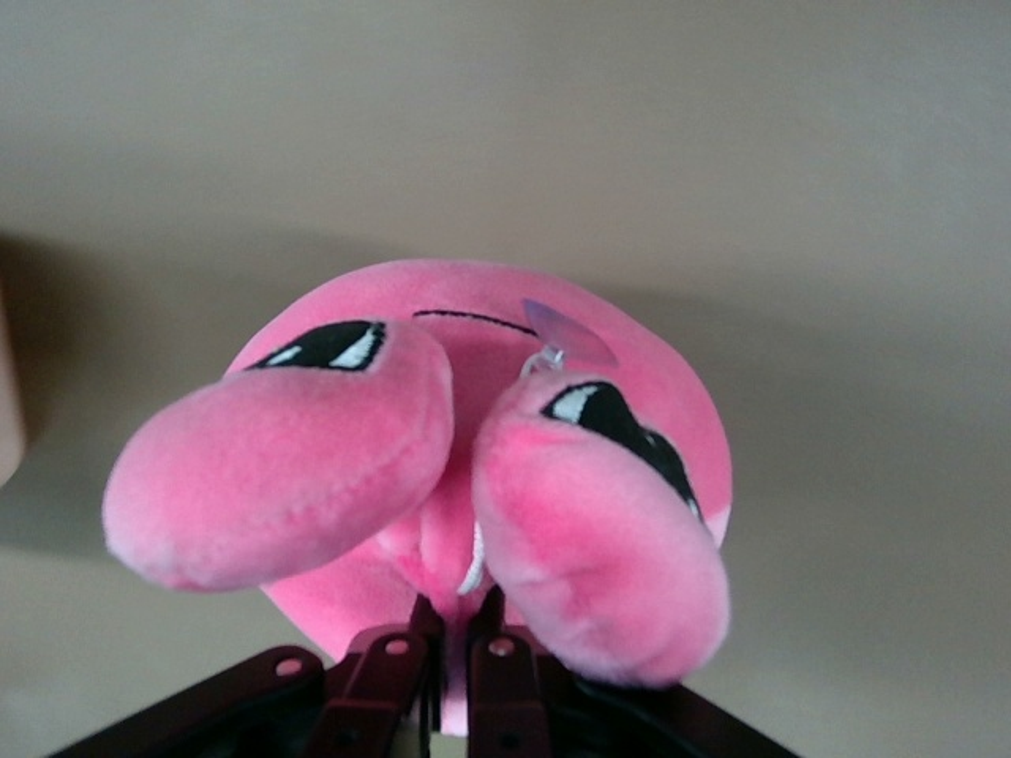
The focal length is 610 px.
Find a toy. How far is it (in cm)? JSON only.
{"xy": [444, 430], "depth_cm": 10.4}
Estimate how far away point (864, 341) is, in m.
0.374
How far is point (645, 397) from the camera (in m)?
0.154
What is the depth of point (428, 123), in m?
0.341
